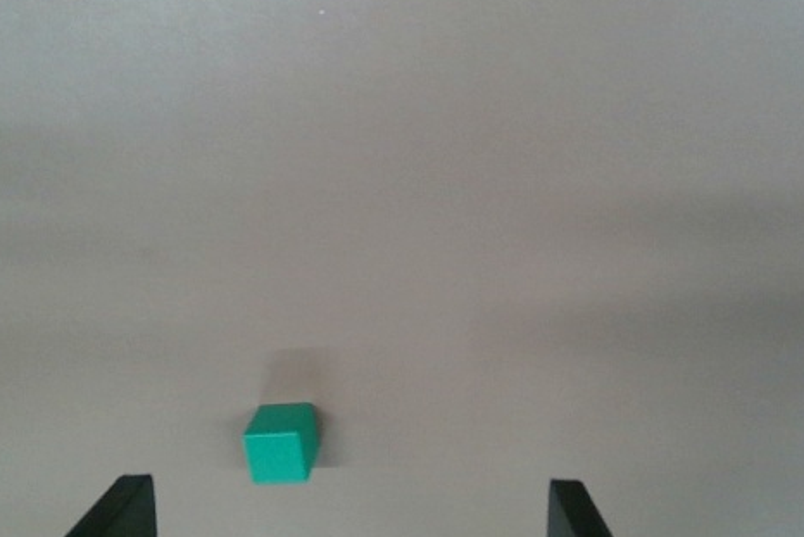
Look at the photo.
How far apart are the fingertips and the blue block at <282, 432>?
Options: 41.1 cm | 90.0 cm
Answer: 41.1 cm
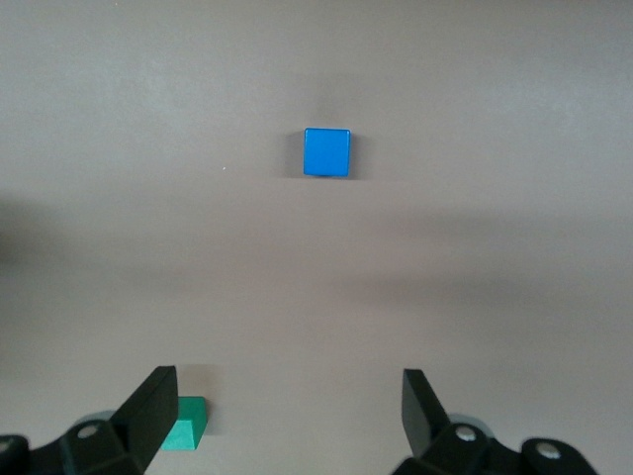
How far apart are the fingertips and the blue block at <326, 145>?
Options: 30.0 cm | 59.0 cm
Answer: 30.0 cm
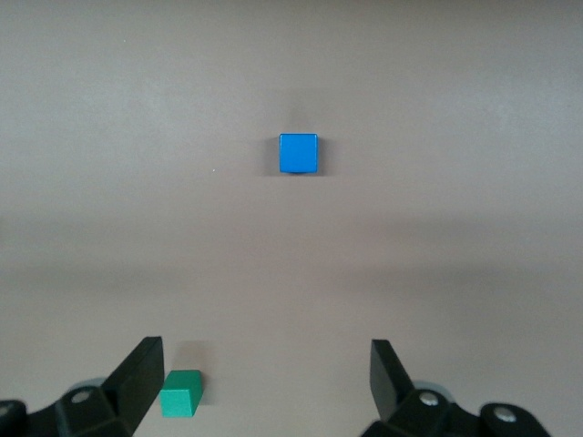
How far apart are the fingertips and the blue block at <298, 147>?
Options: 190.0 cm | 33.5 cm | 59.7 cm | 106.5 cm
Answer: 33.5 cm
